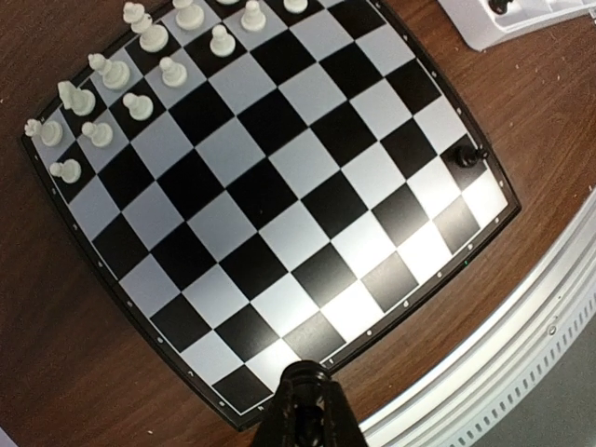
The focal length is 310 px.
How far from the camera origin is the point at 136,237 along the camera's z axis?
0.179 meters

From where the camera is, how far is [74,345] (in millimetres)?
195

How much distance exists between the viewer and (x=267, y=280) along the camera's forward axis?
7.51 inches

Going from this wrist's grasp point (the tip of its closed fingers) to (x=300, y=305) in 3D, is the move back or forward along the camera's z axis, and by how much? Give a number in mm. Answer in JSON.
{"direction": "forward", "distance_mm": 102}

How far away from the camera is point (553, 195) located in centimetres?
22.9

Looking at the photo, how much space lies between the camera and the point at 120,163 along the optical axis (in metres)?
0.173

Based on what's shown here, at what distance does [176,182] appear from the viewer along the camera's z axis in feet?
0.586

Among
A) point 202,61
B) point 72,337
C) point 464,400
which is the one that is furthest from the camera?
point 464,400

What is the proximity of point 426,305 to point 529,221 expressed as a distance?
0.403ft

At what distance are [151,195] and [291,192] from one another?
0.087m

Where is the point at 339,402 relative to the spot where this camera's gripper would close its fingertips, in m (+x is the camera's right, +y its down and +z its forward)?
(0.008, -0.006, -0.016)

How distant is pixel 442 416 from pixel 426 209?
19.3cm

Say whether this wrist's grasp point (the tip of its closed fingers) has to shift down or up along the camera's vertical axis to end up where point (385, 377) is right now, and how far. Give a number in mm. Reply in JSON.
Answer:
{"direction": "down", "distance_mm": 62}

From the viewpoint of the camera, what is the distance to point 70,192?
170mm

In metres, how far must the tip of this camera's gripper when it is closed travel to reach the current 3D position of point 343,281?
0.108

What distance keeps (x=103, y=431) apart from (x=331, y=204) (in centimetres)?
28.1

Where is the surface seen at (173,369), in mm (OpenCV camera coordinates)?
(-92, 94, 191)

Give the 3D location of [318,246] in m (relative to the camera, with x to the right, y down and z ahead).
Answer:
(0.008, 0.008, 0.192)

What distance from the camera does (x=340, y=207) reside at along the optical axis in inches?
7.53

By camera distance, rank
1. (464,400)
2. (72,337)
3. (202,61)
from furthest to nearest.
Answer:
1. (464,400)
2. (72,337)
3. (202,61)

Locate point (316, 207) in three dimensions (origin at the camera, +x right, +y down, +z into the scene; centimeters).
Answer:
(0.6, -1.6, 19.0)

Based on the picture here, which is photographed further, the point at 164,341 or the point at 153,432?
the point at 153,432

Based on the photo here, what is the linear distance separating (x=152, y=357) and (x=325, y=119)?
0.208 metres

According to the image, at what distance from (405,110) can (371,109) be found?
2.4cm

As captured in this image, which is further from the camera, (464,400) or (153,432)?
(464,400)

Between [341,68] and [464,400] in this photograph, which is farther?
[464,400]

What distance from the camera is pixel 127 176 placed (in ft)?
0.572
